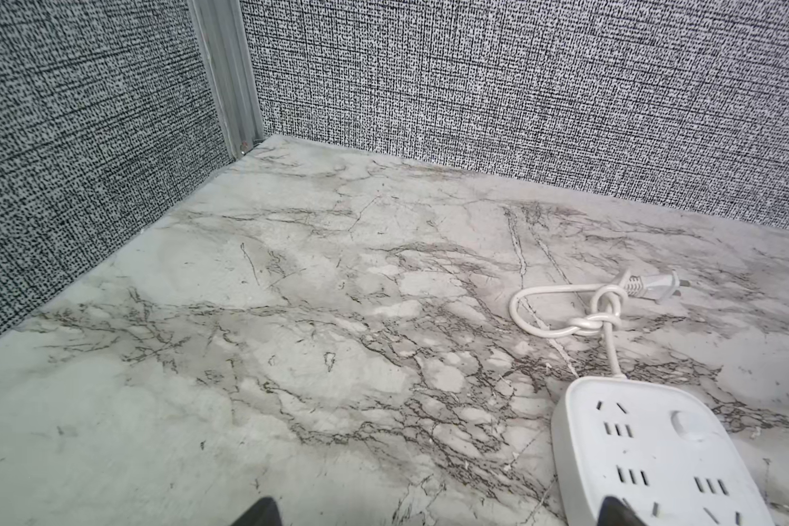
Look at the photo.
State the lateral offset of the white socket block with respect to the gripper tips. [millimeters] Answer in JSON. Count left as positive.
Answer: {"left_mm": -118}
How far forward is the white socket block, measured from the fingertips along where the gripper points? [millimeters] Answer in JSON.
Answer: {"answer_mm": 84}
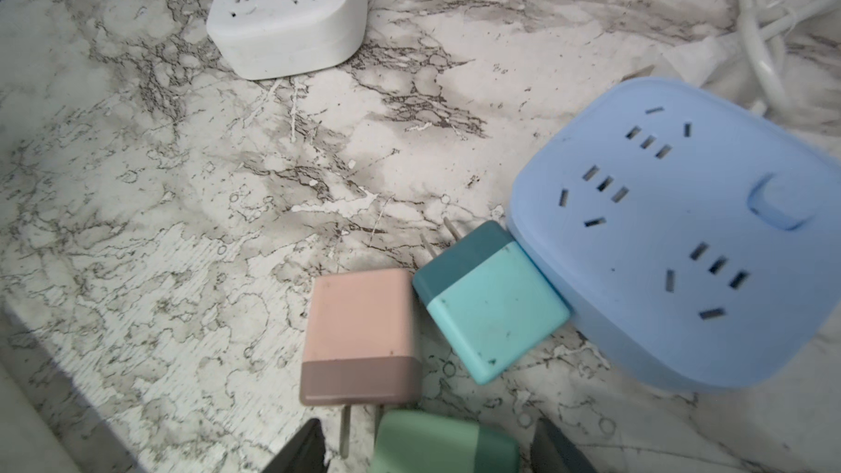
State the lateral offset of the white plug at (276, 34) with respect to the gripper tips. [millimeters] Answer in JSON. Use signs: + is left.
Answer: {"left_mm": 90}
How far forward is the white plug at (276, 34), measured from the fingertips along where the gripper points? [millimeters] Answer in JSON.
Answer: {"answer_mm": 163}
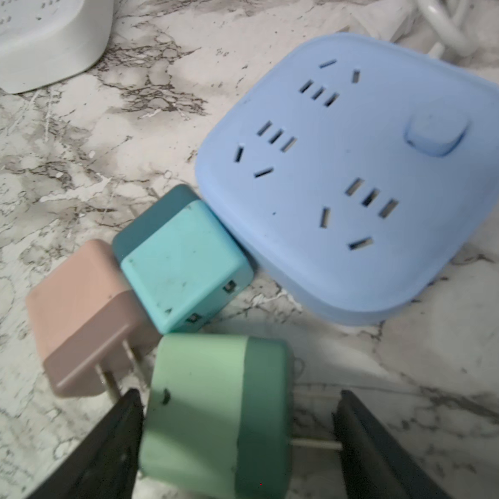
State the lateral offset of the teal plug at (186, 268) with respect to the gripper tips. [millimeters] Answer in JSON. Positive means left.
Answer: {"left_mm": 19}
How far forward is the white plug at (38, 41), measured from the fingertips along where the gripper points? [millimeters] Answer in JSON.
Answer: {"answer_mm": 167}
